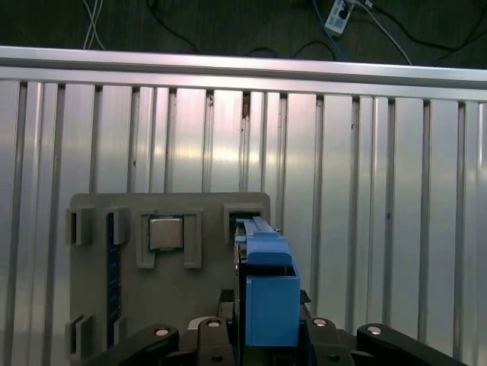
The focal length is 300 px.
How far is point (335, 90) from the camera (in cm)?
33.0
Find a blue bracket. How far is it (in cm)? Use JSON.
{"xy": [266, 281], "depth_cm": 11.5}
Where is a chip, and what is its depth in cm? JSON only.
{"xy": [165, 232], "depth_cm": 30.3}
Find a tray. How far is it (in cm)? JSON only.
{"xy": [99, 290], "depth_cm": 30.9}
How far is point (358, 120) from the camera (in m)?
0.335
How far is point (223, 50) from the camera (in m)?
1.171
